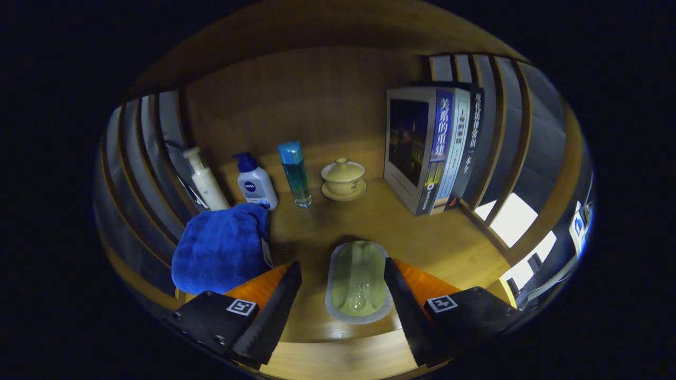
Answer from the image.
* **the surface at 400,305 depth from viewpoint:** 8.8 cm
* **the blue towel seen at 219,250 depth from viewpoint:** 17.4 cm
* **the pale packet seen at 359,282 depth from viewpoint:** 15.4 cm
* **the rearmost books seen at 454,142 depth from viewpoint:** 19.7 cm
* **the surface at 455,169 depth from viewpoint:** 23.0 cm
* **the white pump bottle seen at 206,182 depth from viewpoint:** 24.9 cm
